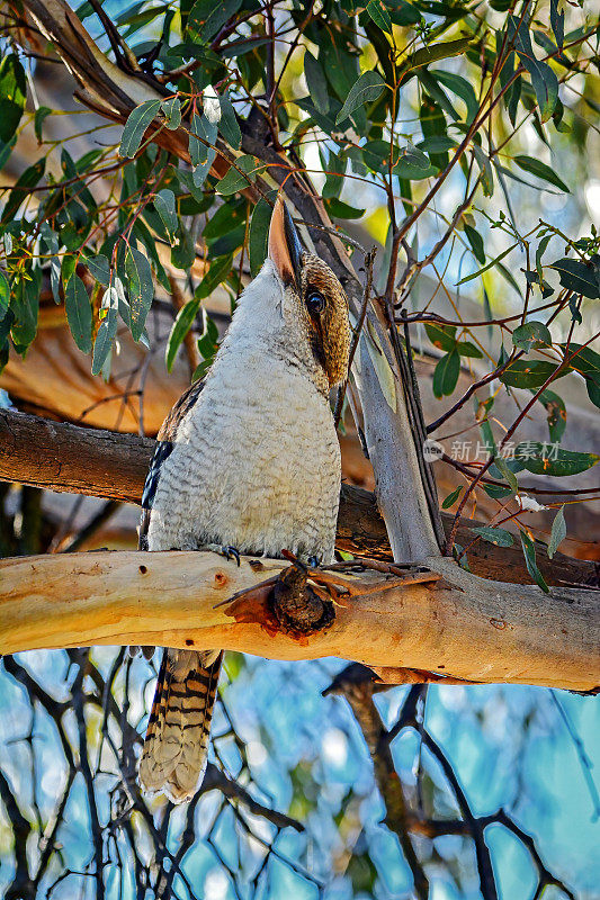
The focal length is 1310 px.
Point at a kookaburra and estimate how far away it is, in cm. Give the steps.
Location: (248, 471)
Opposite edges: (158, 791), (279, 197)
Span in the image = sqrt((279 - 158)^2 + (791 - 197)^2) = 606 px
Physical span: about 41.9 cm
Depth = focal length * physical span / span in the image = 1310 * 41.9 / 606 = 90.6 cm
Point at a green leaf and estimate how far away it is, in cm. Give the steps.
Location: (534, 68)
Opposite edges: (511, 16), (553, 111)
Span in the image = sqrt((553 - 511)^2 + (111 - 16)^2) = 104 px
Physical span: about 6.7 cm
Depth = focal length * physical span / span in the image = 1310 * 6.7 / 104 = 84.4 cm
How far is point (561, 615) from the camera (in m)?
0.844
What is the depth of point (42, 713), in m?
1.244
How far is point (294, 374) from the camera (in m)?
0.912
